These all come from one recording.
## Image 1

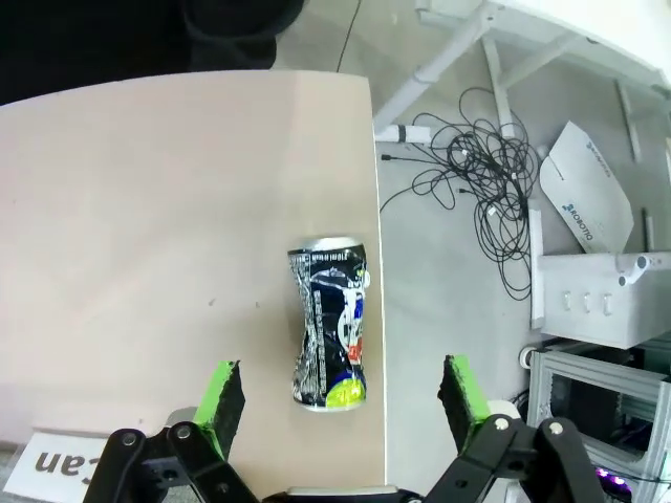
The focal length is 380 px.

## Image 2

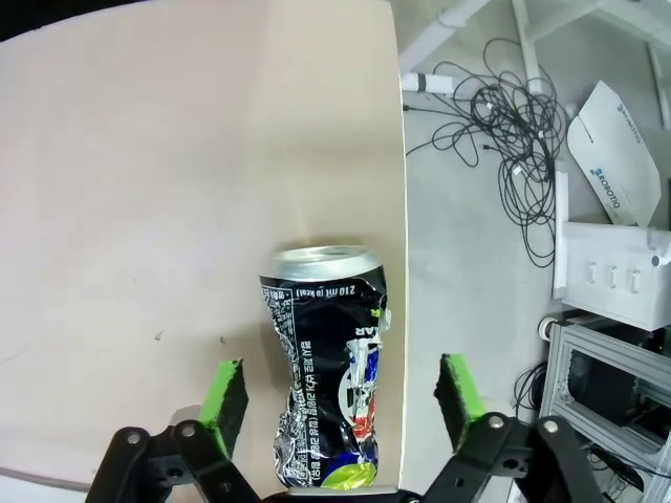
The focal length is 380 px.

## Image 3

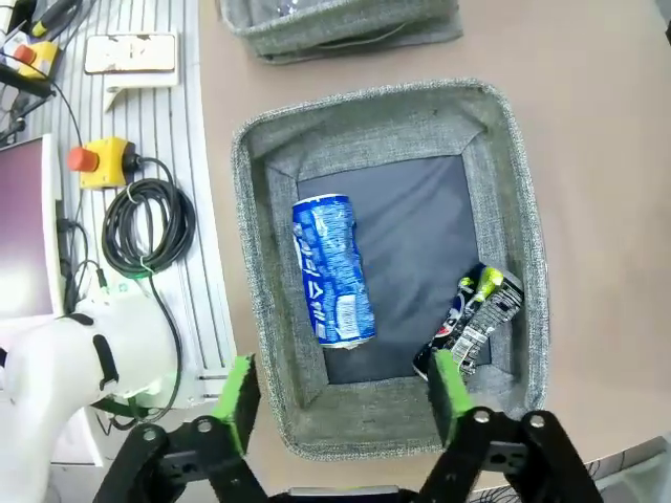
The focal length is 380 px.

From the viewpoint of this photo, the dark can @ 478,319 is 0.29 metres away.
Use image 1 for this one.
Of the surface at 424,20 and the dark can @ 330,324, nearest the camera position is the dark can @ 330,324.
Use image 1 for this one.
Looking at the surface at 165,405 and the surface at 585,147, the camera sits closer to the surface at 165,405.
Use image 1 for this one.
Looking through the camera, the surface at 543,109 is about 1.37 metres away.
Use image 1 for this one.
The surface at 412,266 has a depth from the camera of 1.21 metres.
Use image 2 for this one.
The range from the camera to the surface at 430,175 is 1.08 metres.
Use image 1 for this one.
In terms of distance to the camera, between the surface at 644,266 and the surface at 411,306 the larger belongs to the surface at 411,306.
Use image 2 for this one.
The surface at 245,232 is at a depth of 0.18 metres.
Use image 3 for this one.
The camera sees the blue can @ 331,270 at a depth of 0.31 metres.
